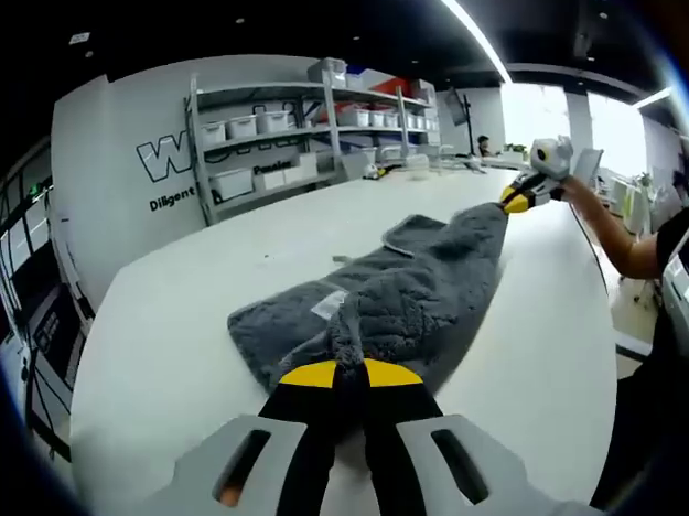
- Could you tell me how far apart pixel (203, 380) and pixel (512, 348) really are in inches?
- 12.3 inches
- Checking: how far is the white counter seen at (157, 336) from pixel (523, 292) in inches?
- 20.4 inches
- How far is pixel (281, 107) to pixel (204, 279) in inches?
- 118.3 inches
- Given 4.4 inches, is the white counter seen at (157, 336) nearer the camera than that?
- no
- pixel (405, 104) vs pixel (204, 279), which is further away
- pixel (405, 104)
